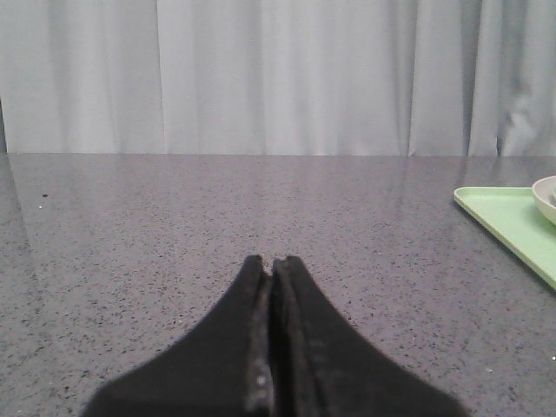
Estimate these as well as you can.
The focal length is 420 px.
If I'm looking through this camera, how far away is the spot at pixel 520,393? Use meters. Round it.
Depth: 0.23 m.
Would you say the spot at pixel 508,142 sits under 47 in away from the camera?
Yes
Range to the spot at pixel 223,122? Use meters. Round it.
The depth is 0.77 m.
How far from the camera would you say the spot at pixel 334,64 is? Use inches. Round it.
29 in or so.
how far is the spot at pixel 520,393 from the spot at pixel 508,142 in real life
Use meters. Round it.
0.65 m
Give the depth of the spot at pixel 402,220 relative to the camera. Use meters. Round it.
I'd estimate 0.47 m.
